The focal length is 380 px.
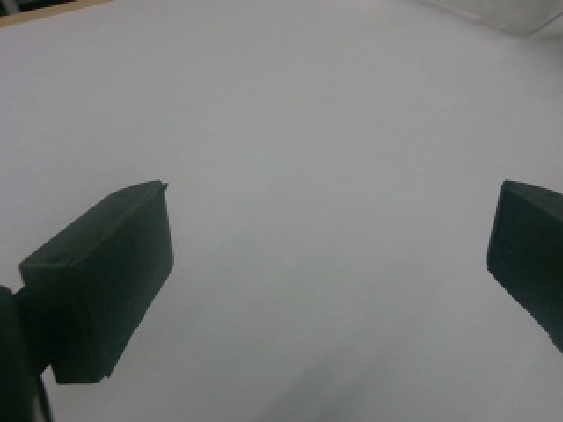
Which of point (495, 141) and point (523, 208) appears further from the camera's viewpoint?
point (495, 141)

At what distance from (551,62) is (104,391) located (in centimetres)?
39.3

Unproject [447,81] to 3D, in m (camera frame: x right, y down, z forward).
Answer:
(0.129, -0.100, 0.287)

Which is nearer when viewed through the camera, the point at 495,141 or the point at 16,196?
the point at 16,196

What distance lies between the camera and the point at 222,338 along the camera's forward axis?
15.1cm

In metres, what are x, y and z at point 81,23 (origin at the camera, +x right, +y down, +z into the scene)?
(-0.173, -0.163, 0.341)

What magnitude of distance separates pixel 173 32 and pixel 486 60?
0.882 feet

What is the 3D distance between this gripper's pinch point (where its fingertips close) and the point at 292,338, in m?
0.071

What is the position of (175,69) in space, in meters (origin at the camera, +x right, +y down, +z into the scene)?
(-0.079, -0.107, 0.292)

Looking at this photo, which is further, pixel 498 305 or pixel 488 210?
pixel 488 210

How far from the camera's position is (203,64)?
0.979ft

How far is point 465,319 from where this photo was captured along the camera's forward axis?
15.5 cm

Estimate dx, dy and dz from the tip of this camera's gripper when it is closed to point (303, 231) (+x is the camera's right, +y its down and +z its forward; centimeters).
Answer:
(-0.1, 1.5, 8.1)

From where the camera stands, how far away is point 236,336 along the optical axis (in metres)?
0.152

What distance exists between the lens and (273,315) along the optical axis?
15.8 centimetres

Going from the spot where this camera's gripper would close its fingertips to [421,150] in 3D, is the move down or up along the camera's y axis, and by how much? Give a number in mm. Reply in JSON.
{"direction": "up", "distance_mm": 33}

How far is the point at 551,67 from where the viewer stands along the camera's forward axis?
30.6 cm

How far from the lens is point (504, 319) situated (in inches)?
6.10

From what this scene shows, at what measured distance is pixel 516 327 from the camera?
0.500 ft

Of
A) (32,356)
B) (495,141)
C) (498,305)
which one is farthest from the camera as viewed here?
(495,141)

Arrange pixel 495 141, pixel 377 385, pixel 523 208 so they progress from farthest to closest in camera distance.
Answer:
pixel 495 141 > pixel 377 385 > pixel 523 208

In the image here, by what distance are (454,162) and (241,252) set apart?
0.139 m

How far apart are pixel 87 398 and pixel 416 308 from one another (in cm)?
12.9

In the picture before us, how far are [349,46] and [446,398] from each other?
282 millimetres

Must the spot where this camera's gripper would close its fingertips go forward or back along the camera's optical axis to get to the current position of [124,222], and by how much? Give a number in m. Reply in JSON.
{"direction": "back", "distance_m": 0.029}

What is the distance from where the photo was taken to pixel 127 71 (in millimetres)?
289

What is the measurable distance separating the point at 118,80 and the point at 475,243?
25.8cm
